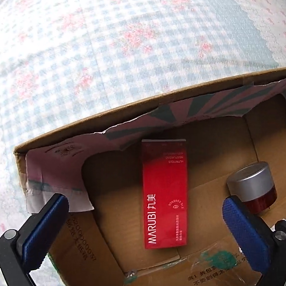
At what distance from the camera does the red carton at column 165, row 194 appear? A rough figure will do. Seen from the camera, the red carton at column 165, row 194 lies at a depth of 157 mm.
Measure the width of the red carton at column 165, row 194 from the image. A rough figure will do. The width of the red carton at column 165, row 194 is 41 mm.
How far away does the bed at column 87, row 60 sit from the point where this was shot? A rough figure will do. The bed at column 87, row 60 appears at a camera distance of 209 mm.
